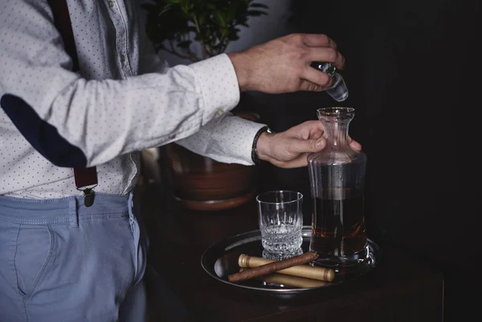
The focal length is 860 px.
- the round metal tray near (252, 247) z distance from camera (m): 1.5
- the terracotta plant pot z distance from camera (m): 1.8
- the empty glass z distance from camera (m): 1.4
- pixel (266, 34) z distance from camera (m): 2.0
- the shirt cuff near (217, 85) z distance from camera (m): 1.2
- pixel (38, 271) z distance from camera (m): 1.3
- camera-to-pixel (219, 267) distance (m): 1.4
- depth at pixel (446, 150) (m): 1.4
